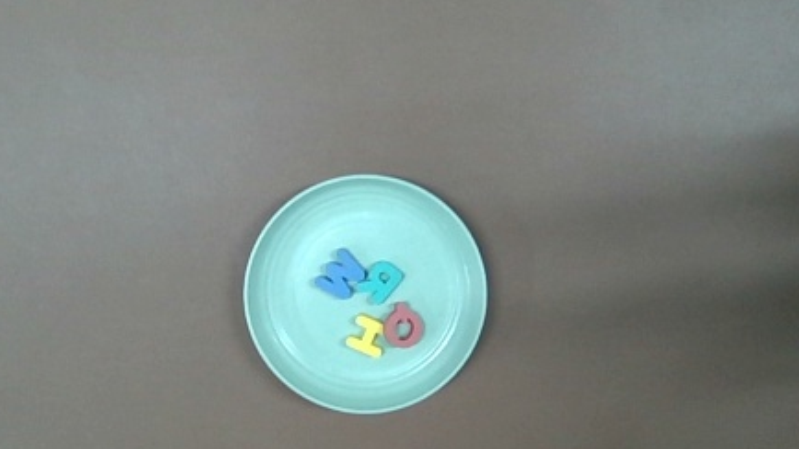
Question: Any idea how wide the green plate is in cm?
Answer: Around 20.2 cm.

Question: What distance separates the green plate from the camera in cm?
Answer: Around 61.0 cm.

